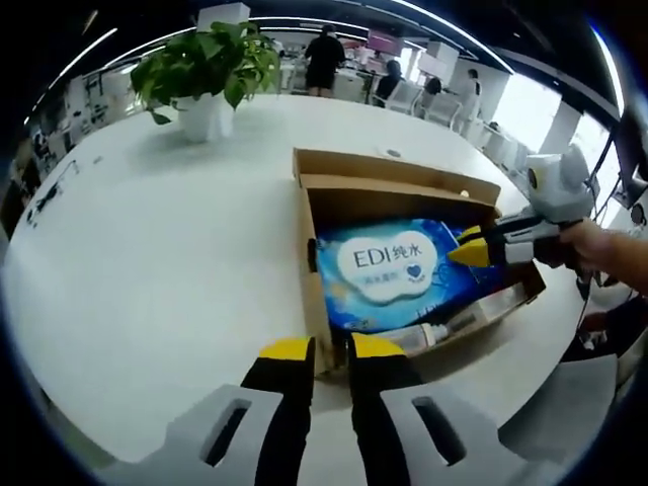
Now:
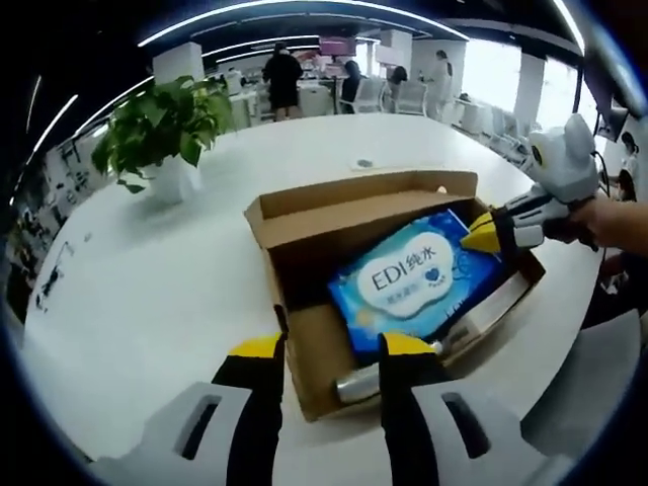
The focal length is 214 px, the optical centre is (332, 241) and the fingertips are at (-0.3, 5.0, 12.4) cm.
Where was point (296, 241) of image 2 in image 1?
[334, 189]
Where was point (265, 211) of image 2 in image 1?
[301, 165]
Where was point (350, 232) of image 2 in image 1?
[370, 200]
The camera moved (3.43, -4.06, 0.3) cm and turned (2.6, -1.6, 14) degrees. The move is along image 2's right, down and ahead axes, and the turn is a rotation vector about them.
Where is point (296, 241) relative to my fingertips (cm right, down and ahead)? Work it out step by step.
In image 1: (334, 189)
Lens distortion: small
Corrected for the turn = (334, 189) rotated by (-2.6, 1.6, -14) degrees = (329, 199)
Disparity in y = 199 - 241 = -42 px
Pixels from centre = 199 - 241 = -42 px
Depth = (focal length * move down - pixels from centre * move ahead) / disparity = (214 * (-4.06) - (-42) * 0.3) / (-42) = (-868.84 - (-12.6)) / (-42) = -856.24 / (-42) = 20.4 cm
Right of the camera = (x - centre x) * depth / focal length = (296 - 332) * 20.4 / 214 = -3.4 cm
Down from the camera = (y - centre y) * depth / focal length = (241 - 241) * 20.4 / 214 = 0.0 cm
Offset = (right, down, depth) - fingertips = (-3.4, 0.0, 20.4) - (-0.3, 5.0, 12.4) = (-3.1, -5.0, 8.0) cm
Between the fingers? no
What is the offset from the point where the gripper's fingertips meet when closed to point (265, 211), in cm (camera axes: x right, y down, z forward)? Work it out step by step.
In image 1: (301, 165)
Lens distortion: too large to triangulate
Depth by eye ~ 32.7 cm
Right of the camera ~ -10.5 cm
Down from the camera ~ -4.8 cm
Offset = (right, down, depth) - fingertips = (-10.5, -4.8, 32.7) - (-0.3, 5.0, 12.4) = (-10.2, -9.8, 20.3) cm
Between the fingers? no
